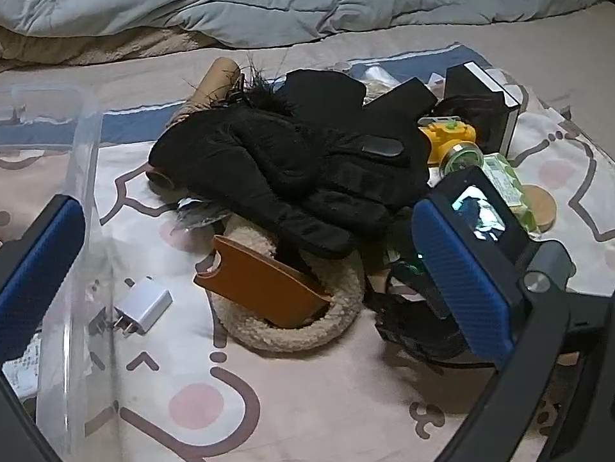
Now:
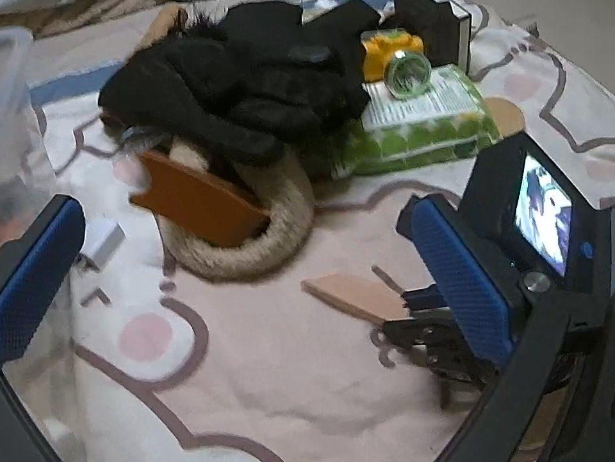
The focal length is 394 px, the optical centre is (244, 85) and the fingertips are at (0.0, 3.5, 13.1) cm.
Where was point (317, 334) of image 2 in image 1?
[362, 408]
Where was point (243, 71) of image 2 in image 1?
[316, 158]
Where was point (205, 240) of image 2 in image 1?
[266, 321]
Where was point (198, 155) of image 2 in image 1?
[265, 239]
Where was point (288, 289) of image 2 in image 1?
[337, 366]
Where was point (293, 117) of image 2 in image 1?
[367, 214]
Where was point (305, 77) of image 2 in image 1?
[378, 173]
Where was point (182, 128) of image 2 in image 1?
[249, 209]
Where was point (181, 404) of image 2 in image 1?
out of view
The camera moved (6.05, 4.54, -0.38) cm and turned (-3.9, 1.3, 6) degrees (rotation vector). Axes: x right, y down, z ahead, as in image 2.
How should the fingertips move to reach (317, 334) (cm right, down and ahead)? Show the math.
In image 1: (362, 408)
Lens distortion: too large to triangulate
Estimated depth: about 25.0 cm
Right of the camera: about 5.5 cm
Down from the camera: about 18.7 cm
Offset = (right, down, depth) - fingertips = (5.5, 18.7, 25.0) - (0.0, 3.5, 13.1) = (5.5, 15.2, 11.9) cm
Would the fingertips close on that exact spot? no
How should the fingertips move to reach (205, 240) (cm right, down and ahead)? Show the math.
In image 1: (266, 321)
Lens distortion: too large to triangulate
Estimated depth: about 30.0 cm
Right of the camera: about -3.1 cm
Down from the camera: about 12.5 cm
Offset = (right, down, depth) - fingertips = (-3.1, 12.5, 30.0) - (0.0, 3.5, 13.1) = (-3.1, 9.0, 16.9) cm
Would the fingertips close on that exact spot? no
